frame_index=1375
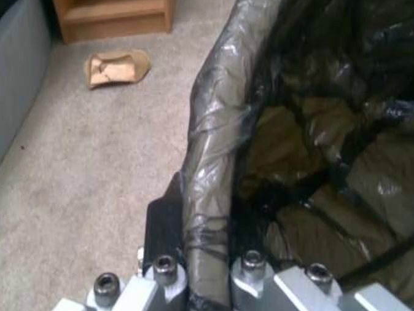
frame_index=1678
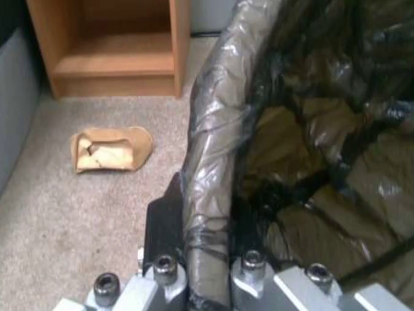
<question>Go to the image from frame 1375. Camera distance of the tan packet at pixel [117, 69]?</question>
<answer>0.935 meters</answer>
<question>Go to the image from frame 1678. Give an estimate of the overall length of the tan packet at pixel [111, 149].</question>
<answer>0.202 meters</answer>
